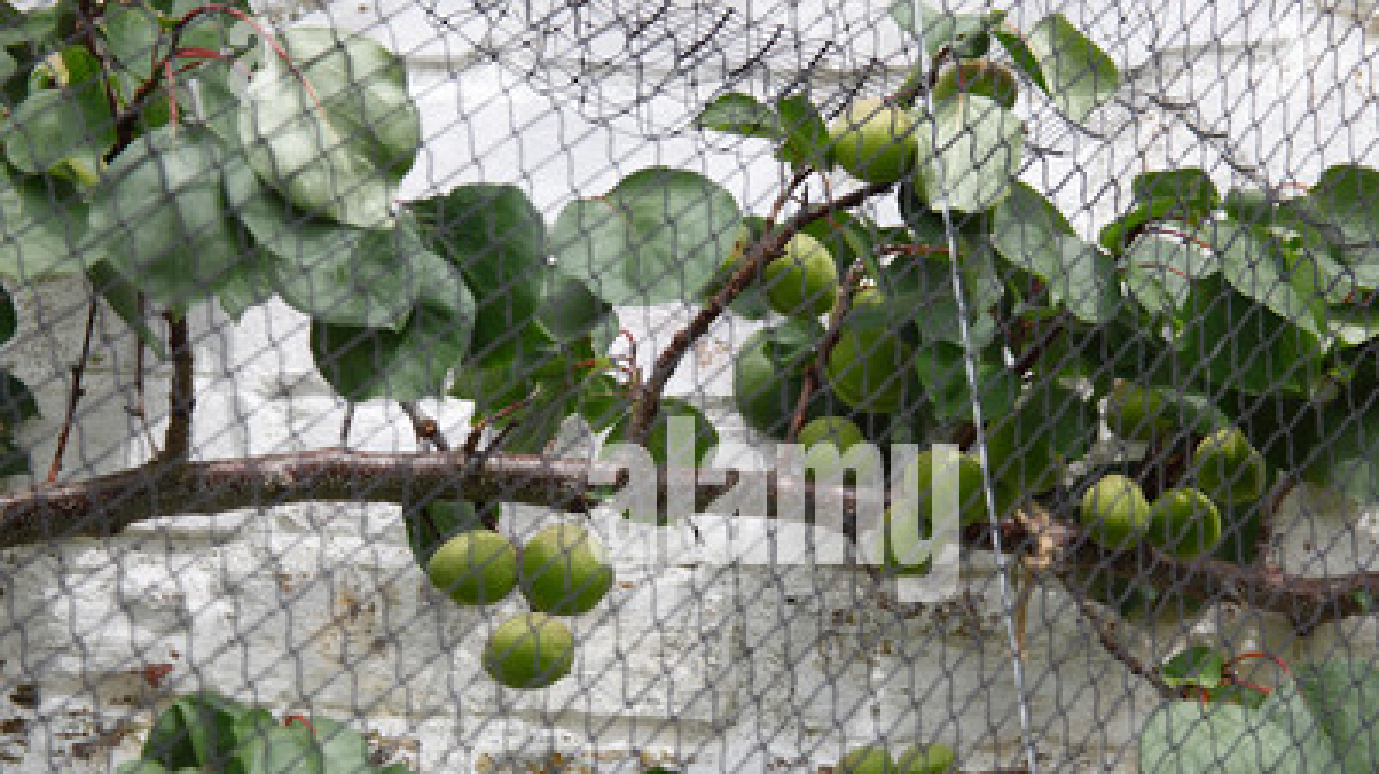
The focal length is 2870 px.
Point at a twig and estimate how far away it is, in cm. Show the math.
Pixel: (723, 301)
Opposite edges: (627, 438), (875, 184)
Size in pixels = √((875 - 627)² + (438 - 184)²) = 355 px
True size ≈ 13.7 cm
Depth = focal length · true size / size in pixels = 2870 · 13.7 / 355 = 110.8 cm
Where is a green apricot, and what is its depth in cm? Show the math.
Pixel: (775, 380)
Opposite edges: (765, 435), (785, 325)
Size in pixels = √((785 - 765)² + (435 - 325)²) = 112 px
True size ≈ 4.6 cm
Depth = focal length · true size / size in pixels = 2870 · 4.6 / 112 = 117.9 cm
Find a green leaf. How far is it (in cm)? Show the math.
Pixel: (331, 125)
Opposite edges: (294, 29), (376, 225)
Size in pixels = √((376 - 294)² + (225 - 29)²) = 212 px
True size ≈ 7.2 cm
Depth = focal length · true size / size in pixels = 2870 · 7.2 / 212 = 97.5 cm
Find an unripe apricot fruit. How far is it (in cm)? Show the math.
Pixel: (472, 565)
Opposite edges: (428, 572), (514, 562)
Size in pixels = √((514 - 428)² + (572 - 562)²) = 87 px
True size ≈ 3.2 cm
Depth = focal length · true size / size in pixels = 2870 · 3.2 / 87 = 105.6 cm
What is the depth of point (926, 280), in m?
1.125
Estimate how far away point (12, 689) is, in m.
1.157
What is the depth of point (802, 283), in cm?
111.5
